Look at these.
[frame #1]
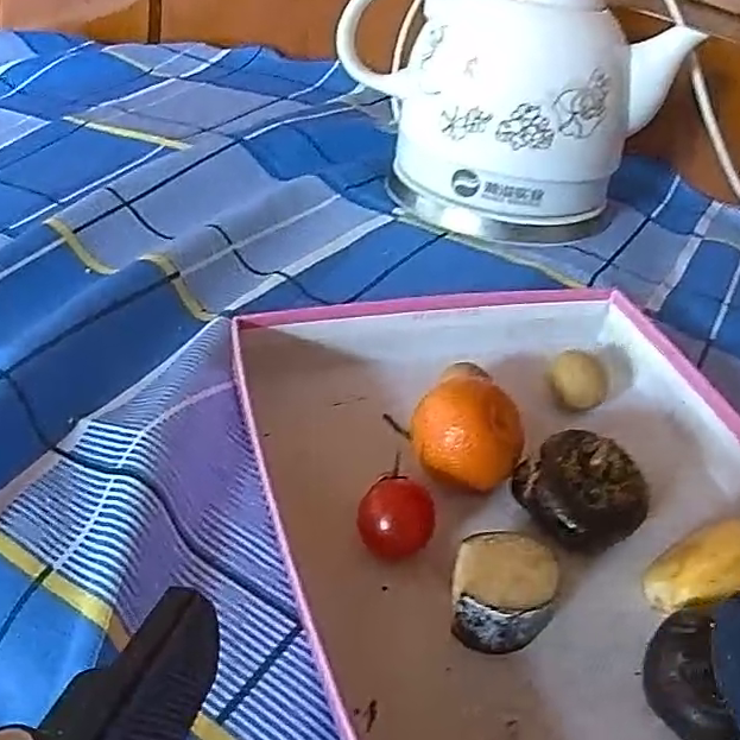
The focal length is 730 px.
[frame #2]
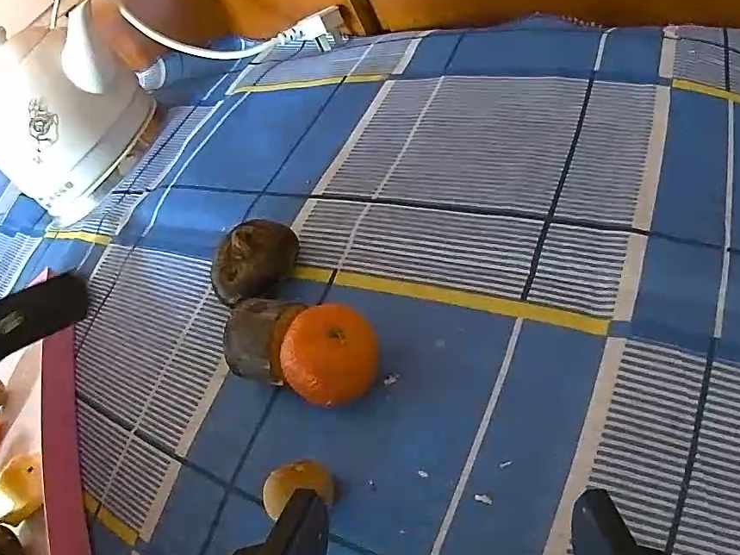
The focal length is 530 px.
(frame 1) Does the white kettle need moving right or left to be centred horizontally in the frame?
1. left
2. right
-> 1. left
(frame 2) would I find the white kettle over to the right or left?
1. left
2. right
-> 1. left
